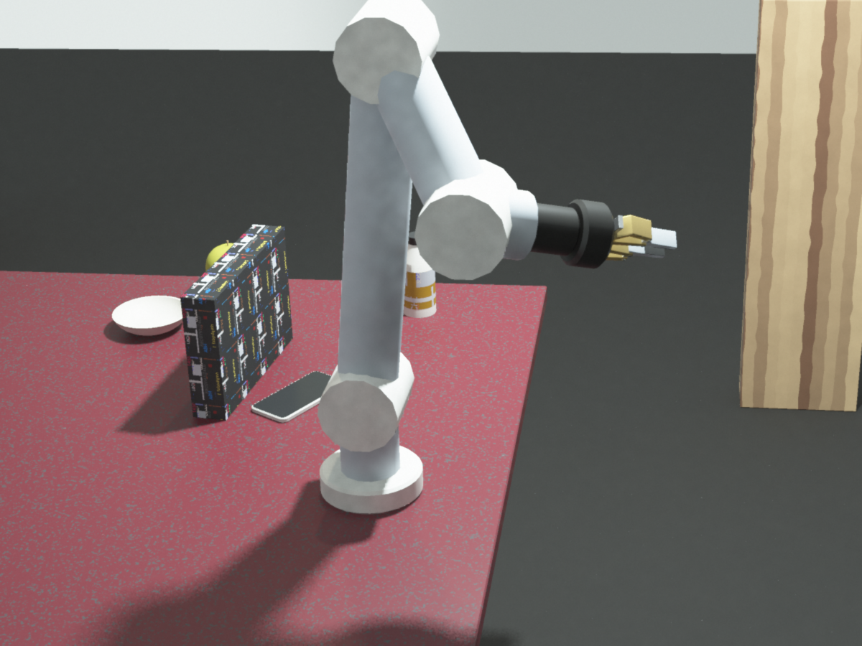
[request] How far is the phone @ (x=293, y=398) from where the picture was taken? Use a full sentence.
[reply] The phone @ (x=293, y=398) sits 2.46 meters from the camera.
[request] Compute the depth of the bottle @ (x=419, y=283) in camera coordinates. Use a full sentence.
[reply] In camera coordinates, the bottle @ (x=419, y=283) has a depth of 2.69 meters.
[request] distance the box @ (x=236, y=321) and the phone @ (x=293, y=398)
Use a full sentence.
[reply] From the box @ (x=236, y=321) to the phone @ (x=293, y=398) it is 0.15 meters.
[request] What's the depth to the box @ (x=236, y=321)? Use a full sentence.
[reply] The picture puts the box @ (x=236, y=321) at a depth of 2.42 meters.
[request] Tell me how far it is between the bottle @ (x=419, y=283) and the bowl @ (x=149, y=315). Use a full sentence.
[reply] As the crow flies, the bottle @ (x=419, y=283) to the bowl @ (x=149, y=315) is 0.46 meters.
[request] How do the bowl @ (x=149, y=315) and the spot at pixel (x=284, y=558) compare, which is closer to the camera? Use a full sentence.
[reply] Looking at the bowl @ (x=149, y=315) and the spot at pixel (x=284, y=558), the camera sits closer to the spot at pixel (x=284, y=558).
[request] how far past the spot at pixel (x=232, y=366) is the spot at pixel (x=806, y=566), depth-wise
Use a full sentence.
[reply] Subtracting the depth of the spot at pixel (x=232, y=366) from that of the spot at pixel (x=806, y=566) gives 1.05 meters.
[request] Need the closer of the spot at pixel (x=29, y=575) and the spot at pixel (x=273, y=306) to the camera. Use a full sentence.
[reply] From the camera's viewpoint, the closer of the spot at pixel (x=29, y=575) and the spot at pixel (x=273, y=306) is the spot at pixel (x=29, y=575).
